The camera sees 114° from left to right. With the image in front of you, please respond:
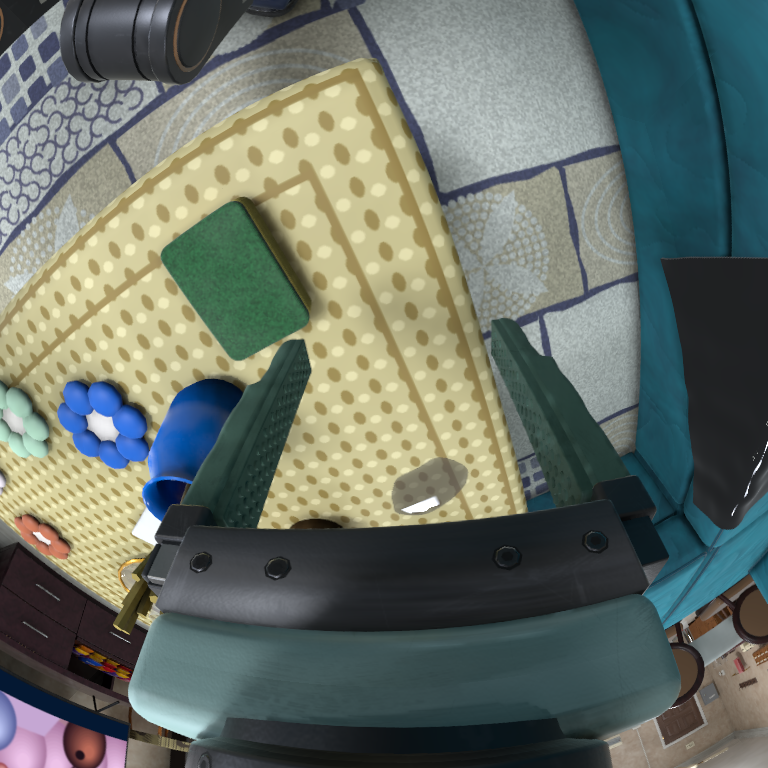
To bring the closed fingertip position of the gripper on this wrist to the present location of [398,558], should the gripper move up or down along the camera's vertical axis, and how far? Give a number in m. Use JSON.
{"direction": "down", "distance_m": 0.045}

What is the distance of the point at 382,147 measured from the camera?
21.5 cm

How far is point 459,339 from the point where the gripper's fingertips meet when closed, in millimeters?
144

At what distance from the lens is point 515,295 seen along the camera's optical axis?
0.744 m

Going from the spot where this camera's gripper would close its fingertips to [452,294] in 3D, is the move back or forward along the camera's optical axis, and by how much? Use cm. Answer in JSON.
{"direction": "forward", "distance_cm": 11.0}

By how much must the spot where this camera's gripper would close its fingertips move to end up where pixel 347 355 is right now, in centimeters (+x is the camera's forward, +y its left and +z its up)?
(12.9, 3.5, 0.5)

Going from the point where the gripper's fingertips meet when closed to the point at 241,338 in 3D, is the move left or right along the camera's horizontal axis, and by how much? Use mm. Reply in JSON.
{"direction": "left", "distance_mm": 102}

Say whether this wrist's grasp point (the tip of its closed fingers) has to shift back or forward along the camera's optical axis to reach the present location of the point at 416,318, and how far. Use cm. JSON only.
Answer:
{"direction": "forward", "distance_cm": 11.8}

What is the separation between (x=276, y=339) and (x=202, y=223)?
9.0 cm

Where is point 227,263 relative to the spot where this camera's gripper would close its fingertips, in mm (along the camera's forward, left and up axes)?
(48, 102, 57)

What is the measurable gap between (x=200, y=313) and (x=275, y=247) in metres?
0.065

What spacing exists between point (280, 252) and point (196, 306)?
66mm

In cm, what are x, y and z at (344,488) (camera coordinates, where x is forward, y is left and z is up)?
(38.0, 4.0, -10.6)

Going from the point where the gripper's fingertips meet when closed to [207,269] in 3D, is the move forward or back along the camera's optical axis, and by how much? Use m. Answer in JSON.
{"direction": "forward", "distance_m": 0.048}

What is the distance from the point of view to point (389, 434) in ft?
1.134

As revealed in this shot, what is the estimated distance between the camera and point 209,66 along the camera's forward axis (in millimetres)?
441

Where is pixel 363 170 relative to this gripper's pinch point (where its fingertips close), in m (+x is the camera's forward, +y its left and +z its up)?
(0.055, 0.020, 0.120)

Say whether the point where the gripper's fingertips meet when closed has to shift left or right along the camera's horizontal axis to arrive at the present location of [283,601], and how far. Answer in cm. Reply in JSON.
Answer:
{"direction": "left", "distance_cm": 2.2}

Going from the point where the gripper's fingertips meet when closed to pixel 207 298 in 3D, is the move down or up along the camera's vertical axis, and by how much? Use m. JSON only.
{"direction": "up", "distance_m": 0.038}

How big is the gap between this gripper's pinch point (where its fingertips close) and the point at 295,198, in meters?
0.136
